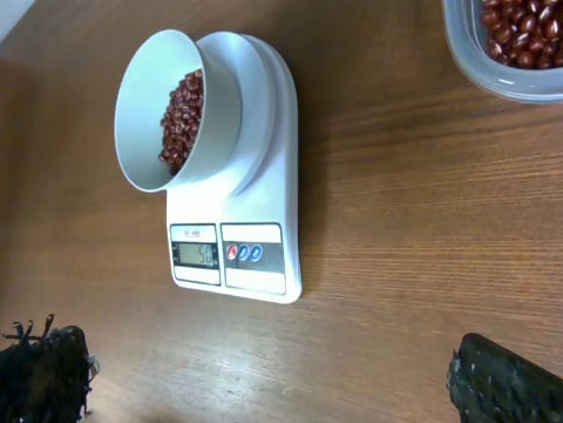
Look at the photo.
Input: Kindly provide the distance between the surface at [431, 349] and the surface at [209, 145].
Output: 19.5 centimetres
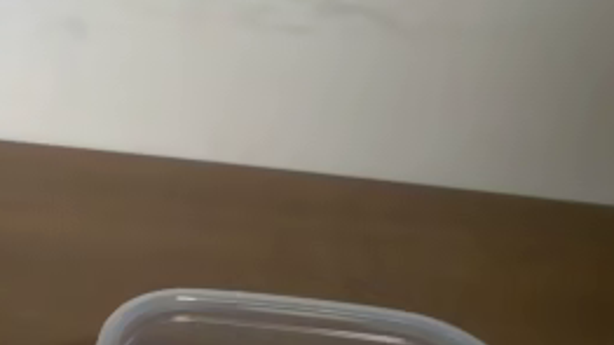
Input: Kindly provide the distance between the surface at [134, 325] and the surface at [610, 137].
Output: 49.3 centimetres
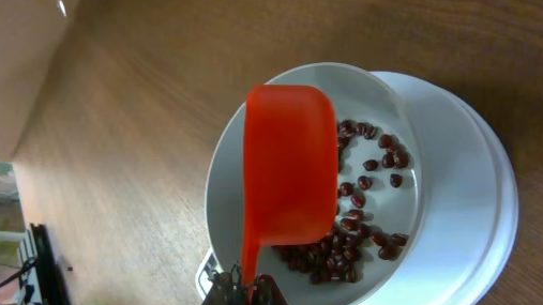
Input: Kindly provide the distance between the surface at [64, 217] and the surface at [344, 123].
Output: 51.0 centimetres
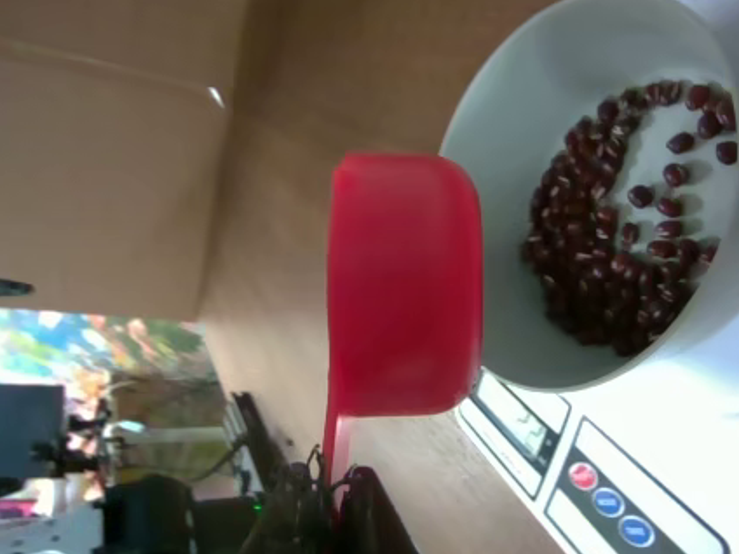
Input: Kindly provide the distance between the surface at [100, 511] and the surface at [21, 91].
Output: 63.0 centimetres
